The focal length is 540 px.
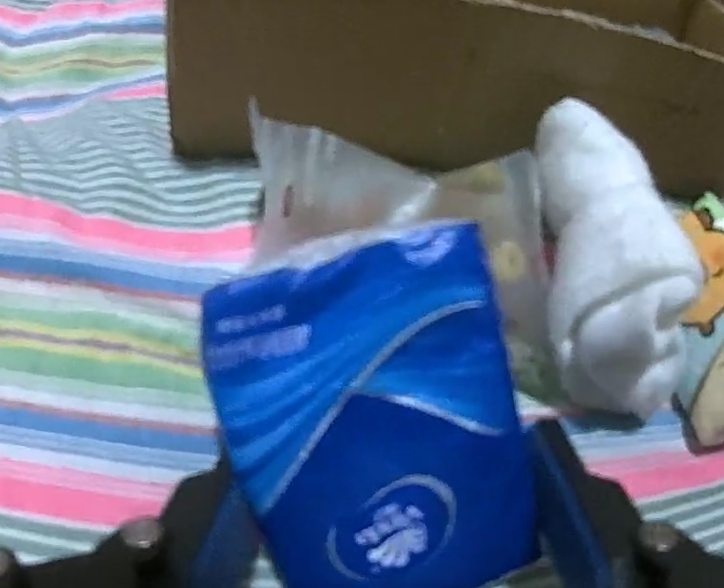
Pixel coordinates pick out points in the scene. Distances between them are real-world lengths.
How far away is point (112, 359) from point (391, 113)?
0.11 m

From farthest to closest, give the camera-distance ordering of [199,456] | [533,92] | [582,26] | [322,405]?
[533,92] → [582,26] → [199,456] → [322,405]

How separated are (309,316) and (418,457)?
0.03 m

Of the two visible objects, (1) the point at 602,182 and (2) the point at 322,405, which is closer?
(2) the point at 322,405

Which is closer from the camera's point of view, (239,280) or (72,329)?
(239,280)

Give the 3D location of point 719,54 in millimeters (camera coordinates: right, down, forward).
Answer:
(185, -128, 218)

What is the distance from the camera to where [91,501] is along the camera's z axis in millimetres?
105

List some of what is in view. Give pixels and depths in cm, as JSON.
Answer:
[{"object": "box", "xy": [470, 79], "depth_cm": 15.6}]

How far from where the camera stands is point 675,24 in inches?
9.50

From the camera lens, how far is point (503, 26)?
0.14 meters

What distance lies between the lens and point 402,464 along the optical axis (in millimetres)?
96

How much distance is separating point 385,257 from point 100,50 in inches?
9.01

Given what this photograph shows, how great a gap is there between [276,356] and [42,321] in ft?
0.25

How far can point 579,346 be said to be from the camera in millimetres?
118

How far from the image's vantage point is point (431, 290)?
0.322 feet

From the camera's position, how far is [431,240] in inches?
3.91

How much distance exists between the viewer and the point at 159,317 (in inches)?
5.35

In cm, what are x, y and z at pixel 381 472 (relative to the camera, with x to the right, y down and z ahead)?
(0.3, 3.3, 9.6)
